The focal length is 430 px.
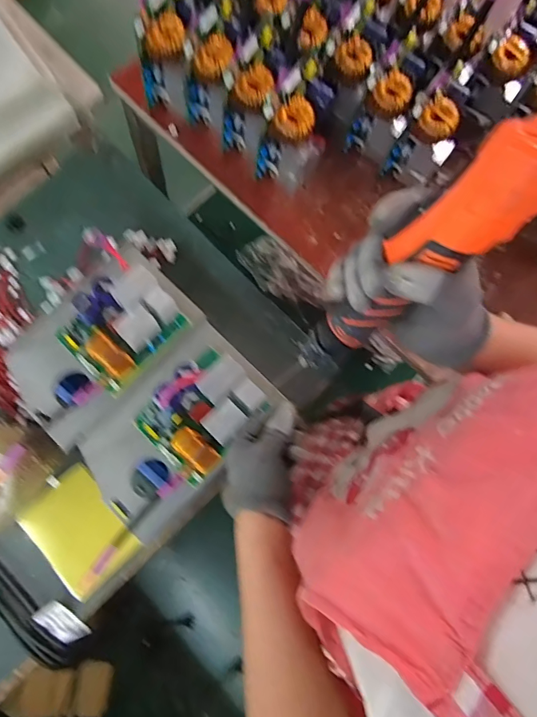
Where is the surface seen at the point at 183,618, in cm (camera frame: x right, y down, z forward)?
(-26.6, 79.3, 122.3)

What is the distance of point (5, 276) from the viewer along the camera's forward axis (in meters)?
0.687

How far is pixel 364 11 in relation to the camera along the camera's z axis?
63.7 centimetres

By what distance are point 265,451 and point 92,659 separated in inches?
45.36

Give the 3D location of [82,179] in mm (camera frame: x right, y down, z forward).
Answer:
(-335, -313, 748)

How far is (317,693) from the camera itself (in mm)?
314

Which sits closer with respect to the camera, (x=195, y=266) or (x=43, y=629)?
(x=43, y=629)

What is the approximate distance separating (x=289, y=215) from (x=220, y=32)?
25.3cm

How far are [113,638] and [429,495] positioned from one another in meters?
1.271

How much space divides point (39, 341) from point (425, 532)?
54.1cm

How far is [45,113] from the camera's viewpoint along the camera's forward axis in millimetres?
695

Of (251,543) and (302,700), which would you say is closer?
(302,700)

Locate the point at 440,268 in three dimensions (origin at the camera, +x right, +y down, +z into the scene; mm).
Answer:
(107, -55, 290)

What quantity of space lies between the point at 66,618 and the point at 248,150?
76.3 centimetres

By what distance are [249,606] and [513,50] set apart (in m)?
0.803

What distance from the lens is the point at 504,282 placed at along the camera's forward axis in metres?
0.698

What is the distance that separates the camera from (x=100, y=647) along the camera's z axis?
1134mm

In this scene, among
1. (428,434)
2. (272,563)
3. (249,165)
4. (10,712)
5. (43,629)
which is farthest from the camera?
(10,712)

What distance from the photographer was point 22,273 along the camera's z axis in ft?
2.301

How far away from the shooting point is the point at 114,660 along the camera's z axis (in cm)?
114.0

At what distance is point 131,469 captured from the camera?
1.819 feet

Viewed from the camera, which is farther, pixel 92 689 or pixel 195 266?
pixel 92 689

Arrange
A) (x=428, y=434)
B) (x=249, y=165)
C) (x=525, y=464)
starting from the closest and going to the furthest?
1. (x=525, y=464)
2. (x=428, y=434)
3. (x=249, y=165)
